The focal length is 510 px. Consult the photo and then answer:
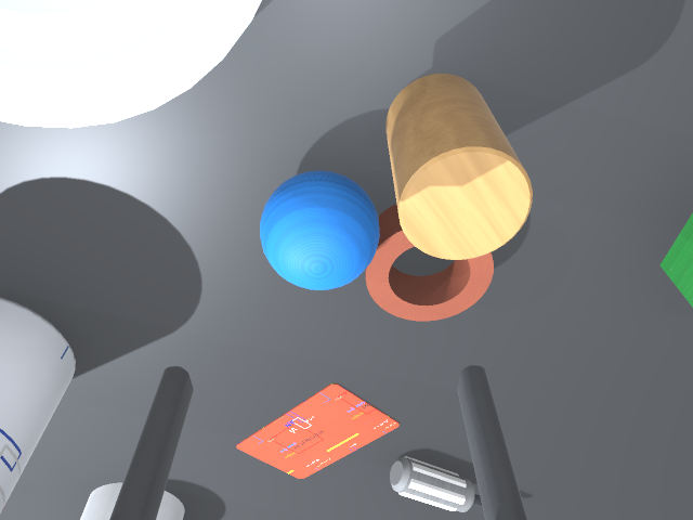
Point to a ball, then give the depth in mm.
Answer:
(319, 230), 161 mm

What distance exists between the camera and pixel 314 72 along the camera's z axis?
0.554 ft

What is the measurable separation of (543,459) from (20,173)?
317 millimetres

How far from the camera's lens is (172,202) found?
20.0 centimetres

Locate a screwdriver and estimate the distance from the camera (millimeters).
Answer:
[432, 485], 302 millimeters

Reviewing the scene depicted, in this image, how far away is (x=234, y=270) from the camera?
0.221 metres

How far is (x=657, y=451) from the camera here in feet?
1.015

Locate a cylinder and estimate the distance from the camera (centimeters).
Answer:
[454,170], 12.8 centimeters

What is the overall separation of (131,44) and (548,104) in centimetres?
13.7

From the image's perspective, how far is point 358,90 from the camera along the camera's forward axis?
17.3cm

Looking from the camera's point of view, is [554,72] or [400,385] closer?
[554,72]

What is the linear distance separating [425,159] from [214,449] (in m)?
0.248

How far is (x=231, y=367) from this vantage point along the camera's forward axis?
261 millimetres

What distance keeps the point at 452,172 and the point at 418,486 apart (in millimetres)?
230

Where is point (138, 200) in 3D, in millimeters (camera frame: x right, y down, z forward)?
(-82, -23, 199)

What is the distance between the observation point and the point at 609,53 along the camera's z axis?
0.542 ft

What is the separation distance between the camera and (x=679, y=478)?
329 millimetres

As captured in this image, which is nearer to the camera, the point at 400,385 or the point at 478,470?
the point at 478,470

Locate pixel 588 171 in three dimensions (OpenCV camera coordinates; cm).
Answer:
(9.2, -3.3, 19.2)

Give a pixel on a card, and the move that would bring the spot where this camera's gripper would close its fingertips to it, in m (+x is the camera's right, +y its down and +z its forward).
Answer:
(318,432), offset (-0.011, 0.071, 0.165)

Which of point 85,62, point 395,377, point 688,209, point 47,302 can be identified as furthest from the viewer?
point 395,377
